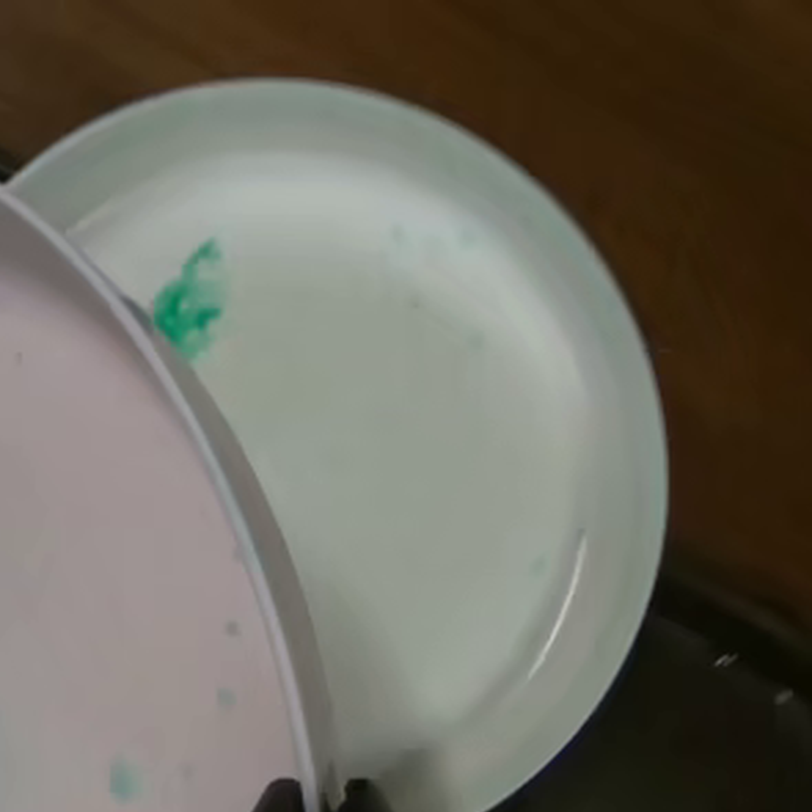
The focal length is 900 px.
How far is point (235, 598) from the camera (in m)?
0.096
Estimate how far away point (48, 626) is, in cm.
11.0
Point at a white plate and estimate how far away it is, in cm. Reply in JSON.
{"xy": [375, 287], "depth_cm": 23.3}
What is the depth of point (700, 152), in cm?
30.8
